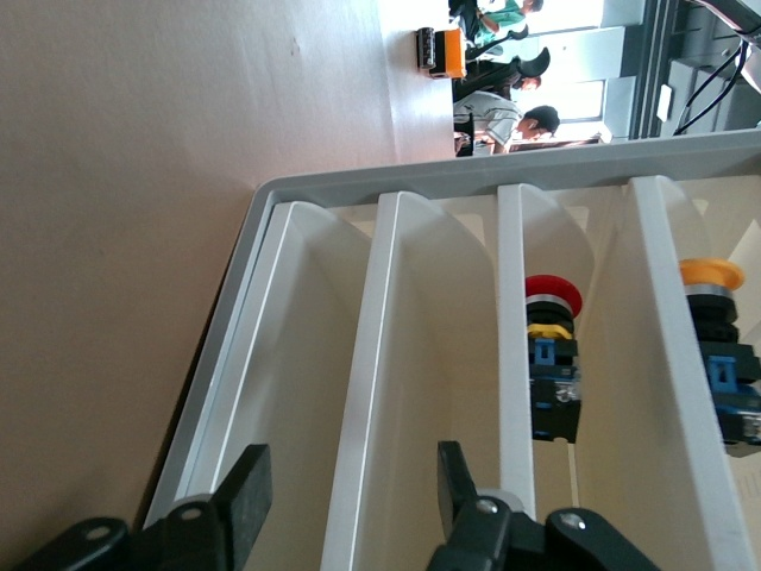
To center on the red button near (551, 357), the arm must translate right.
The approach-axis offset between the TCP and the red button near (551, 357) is 4cm.
